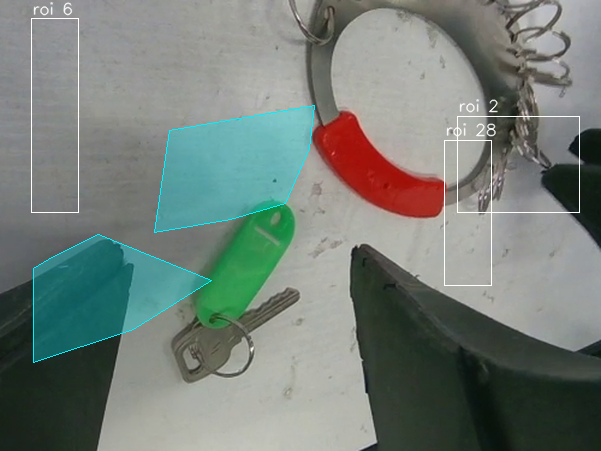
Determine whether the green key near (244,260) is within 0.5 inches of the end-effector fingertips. Nope.
